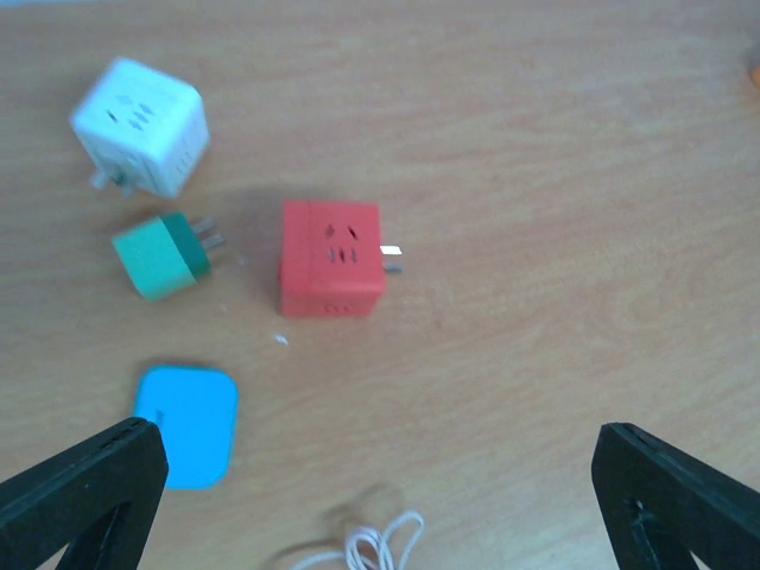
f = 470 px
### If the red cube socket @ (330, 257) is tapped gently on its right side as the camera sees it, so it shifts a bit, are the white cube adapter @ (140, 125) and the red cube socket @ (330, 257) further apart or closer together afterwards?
closer together

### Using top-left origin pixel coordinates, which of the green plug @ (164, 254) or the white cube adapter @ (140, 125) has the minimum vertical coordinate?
the white cube adapter

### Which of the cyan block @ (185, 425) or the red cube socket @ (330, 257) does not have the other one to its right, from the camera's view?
the red cube socket

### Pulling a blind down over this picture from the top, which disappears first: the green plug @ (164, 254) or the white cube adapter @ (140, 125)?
the white cube adapter

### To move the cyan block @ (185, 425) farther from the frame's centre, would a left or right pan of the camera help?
right

